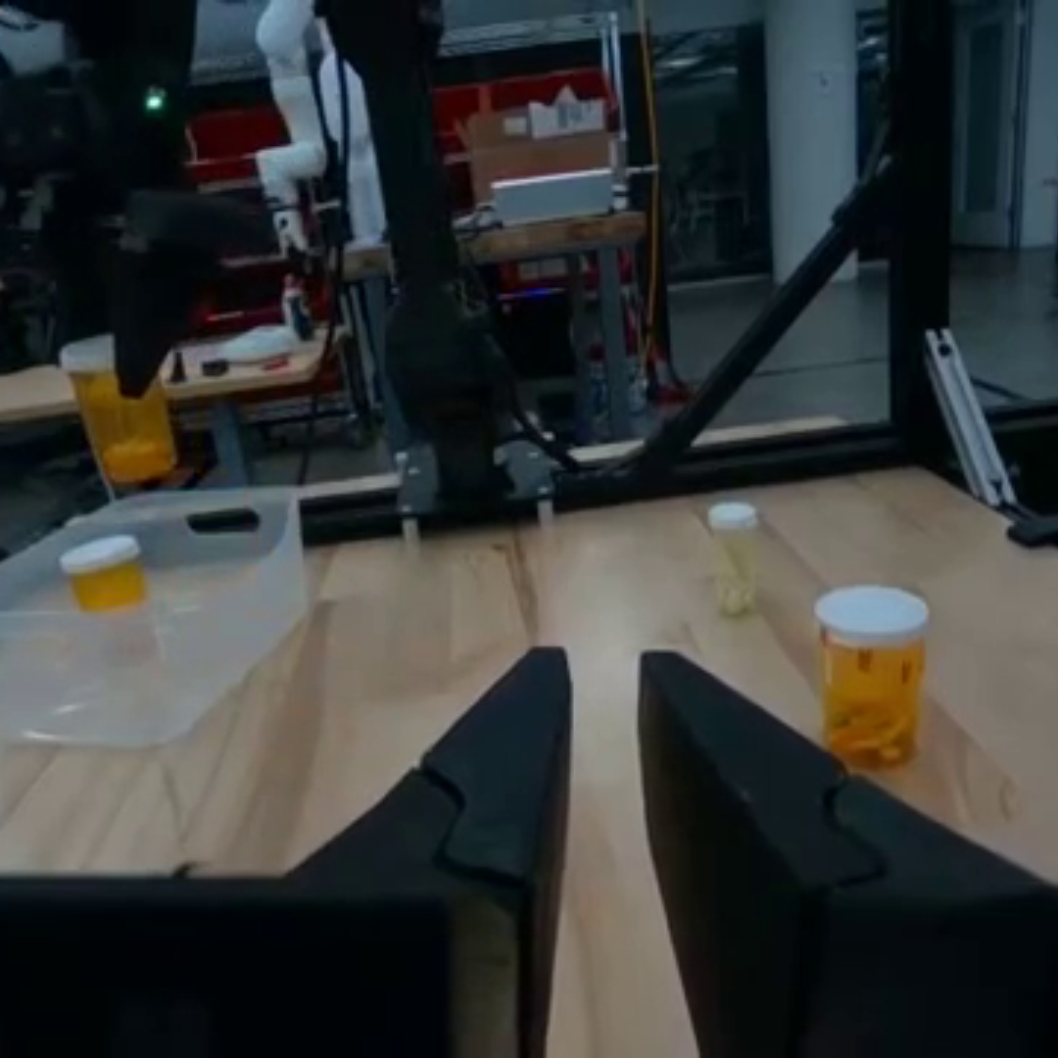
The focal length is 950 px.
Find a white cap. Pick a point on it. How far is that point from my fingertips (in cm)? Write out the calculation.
Where the fingertips would meet: at (621, 704), depth ≈ 11.0 cm
White cap: at (868, 615), depth ≈ 39.7 cm
Forward = object depth - fingertip depth = 39.7 - 11.0 = 28.7 cm
Right of the fingertips ≈ 13.0 cm
Down from the fingertips ≈ 1.3 cm
Distance = √(forward² + right² + down²) = √(28.7² + 13.0² + 1.3²) = 31.5 cm
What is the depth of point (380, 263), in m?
2.340
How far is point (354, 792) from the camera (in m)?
0.434
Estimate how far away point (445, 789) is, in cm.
7.2
